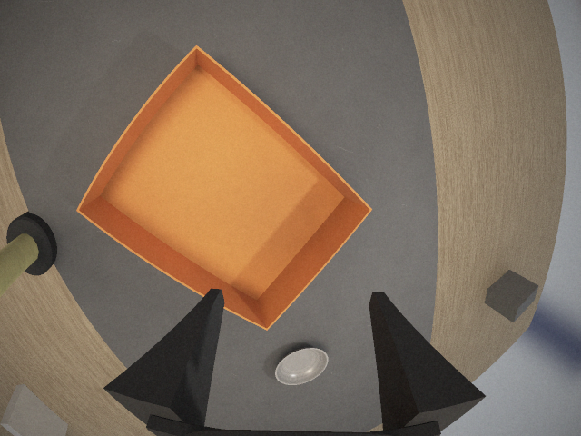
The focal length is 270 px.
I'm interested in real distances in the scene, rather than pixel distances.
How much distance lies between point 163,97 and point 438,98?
69.84 inches

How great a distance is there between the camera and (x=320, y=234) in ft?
1.26

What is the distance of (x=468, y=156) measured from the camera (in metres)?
1.71

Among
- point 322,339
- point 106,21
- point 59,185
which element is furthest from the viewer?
point 322,339

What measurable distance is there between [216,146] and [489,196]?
2433mm

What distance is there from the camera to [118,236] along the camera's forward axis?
0.26 m

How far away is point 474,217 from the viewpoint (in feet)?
6.33

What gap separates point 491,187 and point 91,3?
2623mm

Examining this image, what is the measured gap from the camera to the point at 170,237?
337 millimetres

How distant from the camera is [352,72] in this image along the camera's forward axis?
34.5 centimetres

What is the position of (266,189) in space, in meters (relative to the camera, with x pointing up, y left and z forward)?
(0.038, 0.032, 0.358)

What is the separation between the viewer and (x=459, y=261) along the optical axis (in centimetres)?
202.5

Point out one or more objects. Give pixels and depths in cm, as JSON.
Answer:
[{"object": "bowl", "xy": [301, 366], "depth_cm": 48.2}, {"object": "bin", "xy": [222, 193], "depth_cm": 34.2}]

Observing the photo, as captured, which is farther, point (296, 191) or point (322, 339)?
point (322, 339)

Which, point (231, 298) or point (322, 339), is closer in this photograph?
point (231, 298)

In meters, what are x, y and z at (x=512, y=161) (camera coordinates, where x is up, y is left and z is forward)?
(0.532, -2.083, 1.936)

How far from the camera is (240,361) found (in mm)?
439

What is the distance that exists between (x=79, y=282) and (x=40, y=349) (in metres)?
1.81
